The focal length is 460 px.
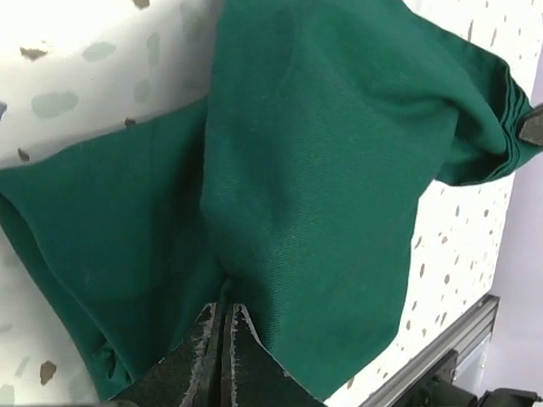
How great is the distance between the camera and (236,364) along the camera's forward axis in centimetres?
9.1

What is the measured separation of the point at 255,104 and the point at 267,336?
0.290 ft

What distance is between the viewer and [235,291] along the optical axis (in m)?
0.15

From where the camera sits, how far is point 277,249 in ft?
0.50

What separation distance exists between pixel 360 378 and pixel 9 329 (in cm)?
39.1

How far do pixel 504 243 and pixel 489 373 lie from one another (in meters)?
0.27

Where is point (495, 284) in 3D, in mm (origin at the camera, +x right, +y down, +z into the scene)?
(413, 150, 849)

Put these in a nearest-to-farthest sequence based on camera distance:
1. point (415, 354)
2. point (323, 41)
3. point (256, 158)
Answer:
point (256, 158), point (323, 41), point (415, 354)

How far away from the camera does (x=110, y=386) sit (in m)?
0.21

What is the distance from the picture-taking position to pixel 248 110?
0.18 metres

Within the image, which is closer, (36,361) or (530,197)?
(36,361)

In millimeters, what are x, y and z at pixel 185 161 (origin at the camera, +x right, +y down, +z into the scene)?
(-42, -20, 223)

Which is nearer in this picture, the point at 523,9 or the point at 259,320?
the point at 259,320

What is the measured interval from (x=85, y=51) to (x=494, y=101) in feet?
0.79

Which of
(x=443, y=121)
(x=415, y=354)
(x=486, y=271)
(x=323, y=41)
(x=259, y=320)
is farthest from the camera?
(x=486, y=271)

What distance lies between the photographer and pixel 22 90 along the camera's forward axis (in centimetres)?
18.7

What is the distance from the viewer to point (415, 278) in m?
0.55

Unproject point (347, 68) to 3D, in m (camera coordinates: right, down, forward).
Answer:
(0.033, -0.058, 0.202)

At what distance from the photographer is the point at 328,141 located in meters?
0.18

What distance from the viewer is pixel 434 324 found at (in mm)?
639

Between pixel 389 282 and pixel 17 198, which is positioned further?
pixel 389 282

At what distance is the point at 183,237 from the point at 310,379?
0.09 metres
